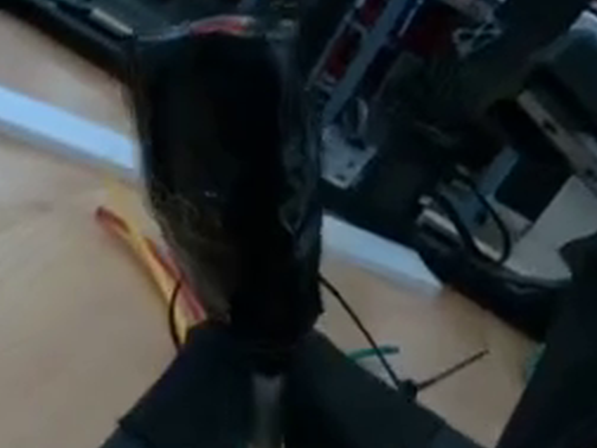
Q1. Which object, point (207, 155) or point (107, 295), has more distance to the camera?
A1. point (107, 295)

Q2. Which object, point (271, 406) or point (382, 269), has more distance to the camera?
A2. point (382, 269)

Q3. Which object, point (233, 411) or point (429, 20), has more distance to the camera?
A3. point (429, 20)

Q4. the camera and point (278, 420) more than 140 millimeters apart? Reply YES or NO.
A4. NO

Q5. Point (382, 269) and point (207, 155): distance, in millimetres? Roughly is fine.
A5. 467 millimeters

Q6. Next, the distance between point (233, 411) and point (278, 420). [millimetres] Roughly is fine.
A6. 22 millimeters

